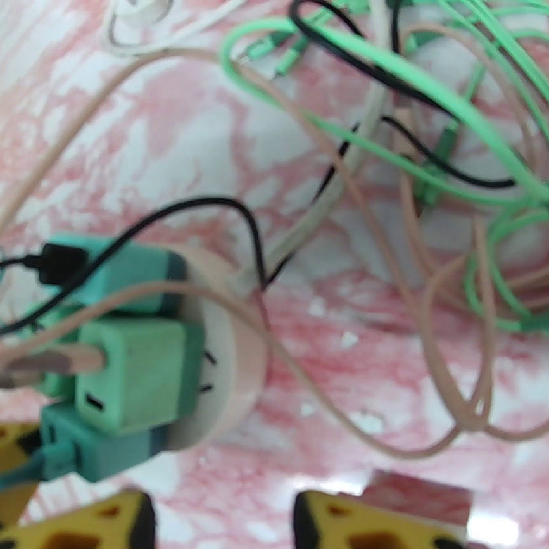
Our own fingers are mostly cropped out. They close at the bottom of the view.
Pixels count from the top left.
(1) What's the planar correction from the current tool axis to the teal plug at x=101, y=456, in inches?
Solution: It's 2.0 inches left and 1.5 inches down.
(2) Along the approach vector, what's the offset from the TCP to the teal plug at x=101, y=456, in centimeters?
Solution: 5.2 centimeters ahead.
